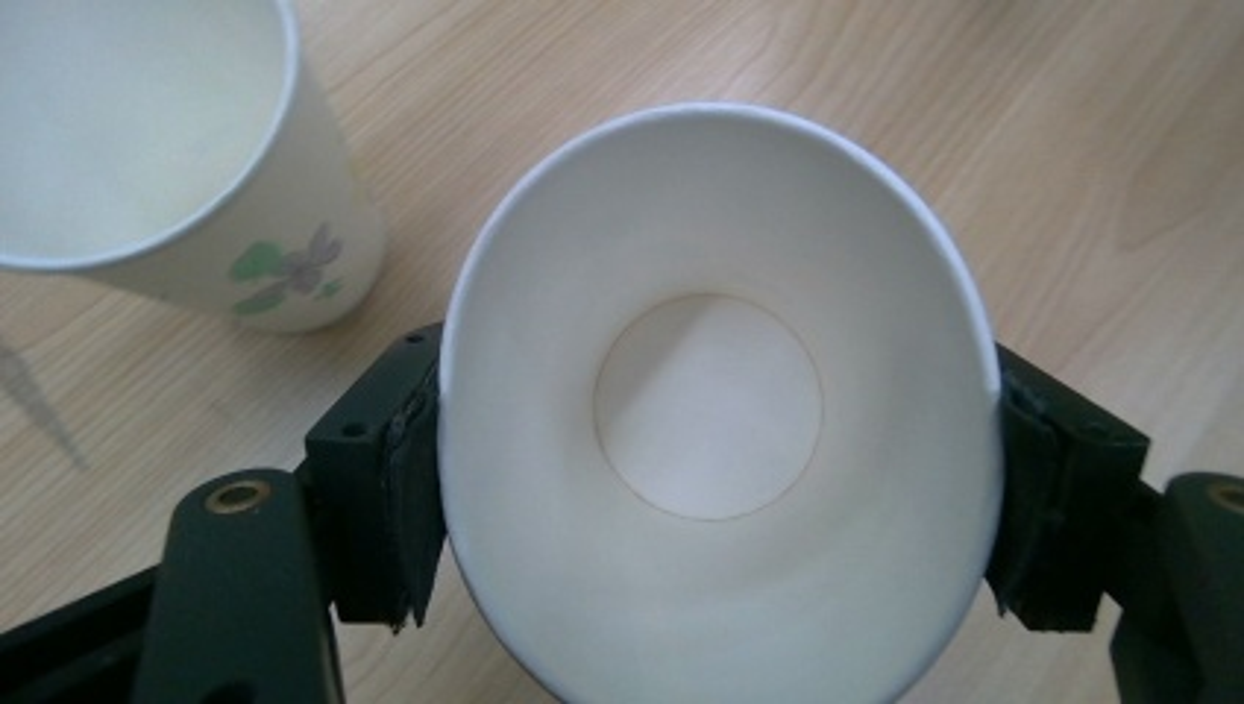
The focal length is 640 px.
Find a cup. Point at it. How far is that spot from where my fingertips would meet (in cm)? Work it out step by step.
Where the fingertips would meet: at (676, 394), depth ≈ 11.4 cm
Cup: at (720, 397), depth ≈ 13.0 cm
Ahead = object depth - fingertip depth = 13.0 - 11.4 = 1.6 cm
Right of the fingertips ≈ 1.0 cm
Down from the fingertips ≈ 0.2 cm
Total distance = √(ahead² + right² + down²) = √(1.6² + 1.0² + 0.2²) = 1.9 cm
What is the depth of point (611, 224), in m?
0.097
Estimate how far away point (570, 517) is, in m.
0.101
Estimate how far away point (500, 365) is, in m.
0.093
